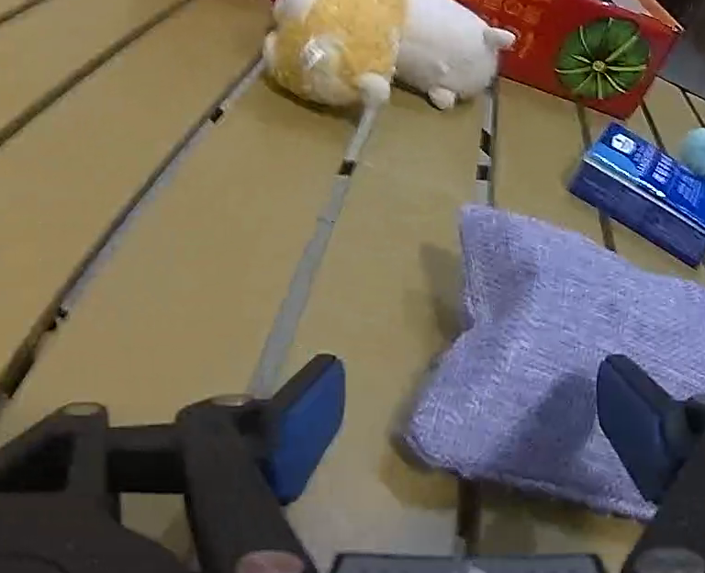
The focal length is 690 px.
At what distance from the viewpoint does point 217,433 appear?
0.097m

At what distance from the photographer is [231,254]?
21.2 cm

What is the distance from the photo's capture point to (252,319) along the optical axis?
0.642ft

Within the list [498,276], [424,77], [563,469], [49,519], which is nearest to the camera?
[49,519]

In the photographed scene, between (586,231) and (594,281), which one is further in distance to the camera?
(586,231)

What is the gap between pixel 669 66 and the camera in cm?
265.2

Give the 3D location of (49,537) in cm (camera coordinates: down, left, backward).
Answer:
(2.8, 3.4, -6.7)

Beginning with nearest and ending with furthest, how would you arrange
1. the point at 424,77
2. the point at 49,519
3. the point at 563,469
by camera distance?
the point at 49,519, the point at 563,469, the point at 424,77

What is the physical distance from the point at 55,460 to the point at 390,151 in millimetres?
222

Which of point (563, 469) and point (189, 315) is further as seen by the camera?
point (189, 315)

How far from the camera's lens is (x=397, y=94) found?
1.102ft

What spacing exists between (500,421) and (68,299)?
0.121 meters

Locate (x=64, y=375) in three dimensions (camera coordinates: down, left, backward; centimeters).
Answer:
(2.4, 7.3, -16.2)

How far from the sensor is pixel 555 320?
0.561 ft

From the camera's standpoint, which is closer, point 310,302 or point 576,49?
point 310,302

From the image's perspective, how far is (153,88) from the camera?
0.269 metres

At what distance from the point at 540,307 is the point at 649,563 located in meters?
0.116

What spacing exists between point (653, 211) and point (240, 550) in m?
0.275

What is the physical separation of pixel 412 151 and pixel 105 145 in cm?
13.2

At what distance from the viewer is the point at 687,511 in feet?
0.225

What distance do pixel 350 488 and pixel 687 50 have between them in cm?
346.9

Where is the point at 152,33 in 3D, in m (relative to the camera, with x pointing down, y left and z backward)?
(-0.116, 0.099, -0.303)

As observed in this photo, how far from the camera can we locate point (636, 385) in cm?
12.0
